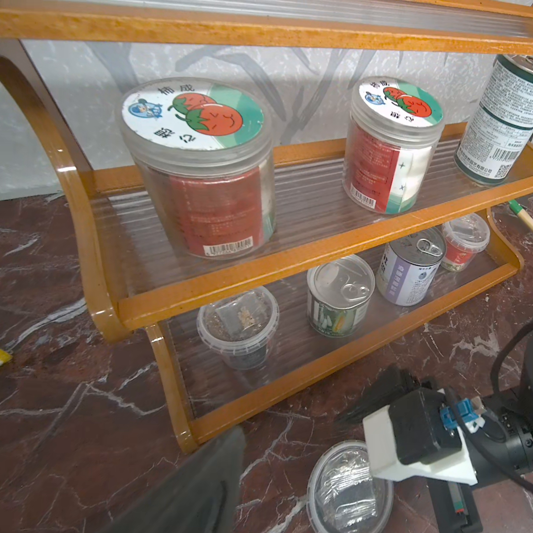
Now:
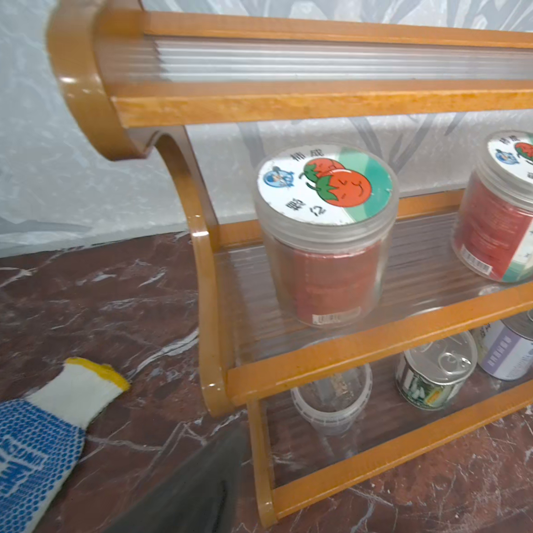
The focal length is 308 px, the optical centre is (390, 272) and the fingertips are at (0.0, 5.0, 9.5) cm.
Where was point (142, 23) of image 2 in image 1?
out of view
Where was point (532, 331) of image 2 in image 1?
[420, 258]
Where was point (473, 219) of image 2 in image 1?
[355, 158]
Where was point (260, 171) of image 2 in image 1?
[124, 103]
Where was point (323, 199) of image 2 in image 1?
[193, 128]
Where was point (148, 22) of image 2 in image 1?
out of view
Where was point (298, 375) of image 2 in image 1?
[193, 298]
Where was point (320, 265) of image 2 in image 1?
[199, 191]
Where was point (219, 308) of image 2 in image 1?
[100, 242]
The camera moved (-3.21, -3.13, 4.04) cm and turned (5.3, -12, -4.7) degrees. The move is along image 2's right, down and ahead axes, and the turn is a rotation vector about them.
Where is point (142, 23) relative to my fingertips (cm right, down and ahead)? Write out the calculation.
Match in image 1: out of view, so can't triangulate
Depth by eye ≈ 15.0 cm
Right of the camera ≈ -12.1 cm
Down from the camera ≈ -11.4 cm
From the fingertips = (right, down, depth) - fingertips = (-12.1, -11.4, 15.0) - (0.0, 5.0, 9.5) = (-12.1, -16.4, 5.5) cm
Between the fingers? no
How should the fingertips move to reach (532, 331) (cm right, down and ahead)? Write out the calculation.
Match in image 1: (420, 258)
Lens distortion: small
With the camera's turn undone = (420, 258) rotated by (-5.3, 12, 4.7) degrees = (487, 292)
Parallax in x = 487 - 532 = -45 px
Pixels from centre = 487 - 390 = 97 px
Depth = (focal length × move right - pixels from centre × move ahead) / parallax = (308 × (-3.21) - 97 × 4.04) / (-45) = (-988.68 - 391.88) / (-45) = -1380.56 / (-45) = 30.7 cm
Right of the camera ≈ 14.2 cm
Down from the camera ≈ 5.5 cm
From the fingertips = (right, down, depth) - fingertips = (14.2, 5.5, 30.7) - (0.0, 5.0, 9.5) = (14.2, 0.5, 21.2) cm
Between the fingers? no
